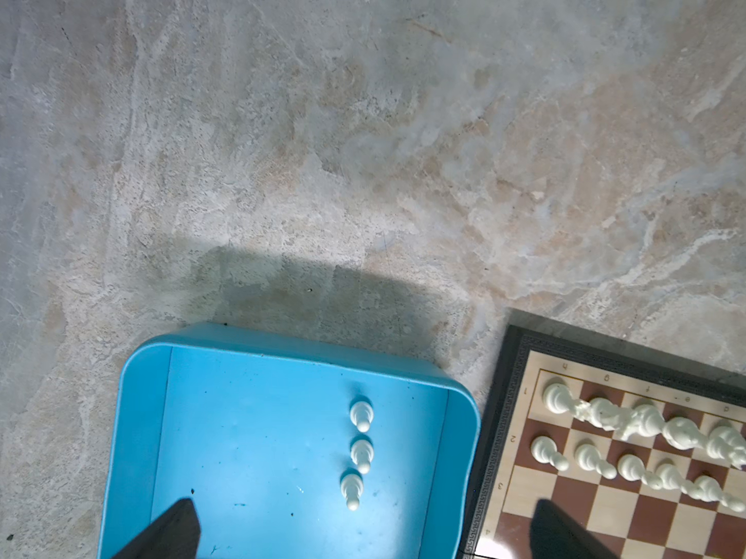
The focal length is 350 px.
Is the white pawn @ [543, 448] neither left of the centre nor in the exact middle of the photo?
1: no
2: yes
-> 2
Suppose the white pawn gets nudged to the left in the picture; would it end up more centred?
1: yes
2: no
-> 1
